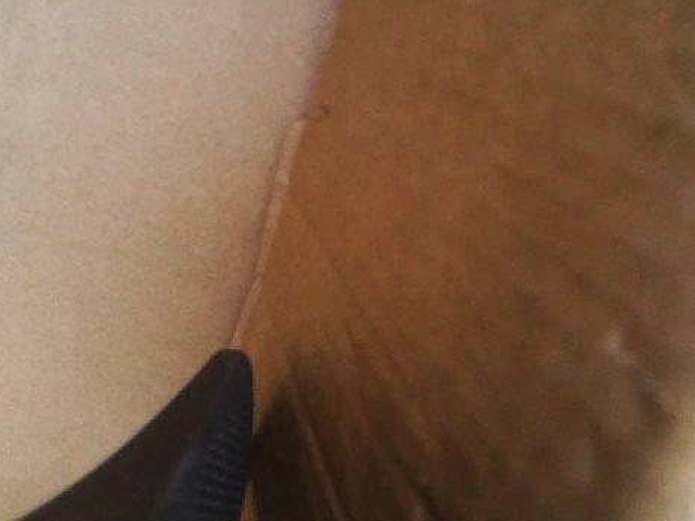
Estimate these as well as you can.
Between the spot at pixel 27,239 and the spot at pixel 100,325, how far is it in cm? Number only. 2.3
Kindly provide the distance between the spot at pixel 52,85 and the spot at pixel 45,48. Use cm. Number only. 0.7
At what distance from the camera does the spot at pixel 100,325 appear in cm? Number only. 15.5
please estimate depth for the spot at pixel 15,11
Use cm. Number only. 13.8
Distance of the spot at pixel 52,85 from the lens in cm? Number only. 14.2
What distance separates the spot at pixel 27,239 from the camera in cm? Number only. 15.1
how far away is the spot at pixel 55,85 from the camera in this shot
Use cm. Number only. 14.2
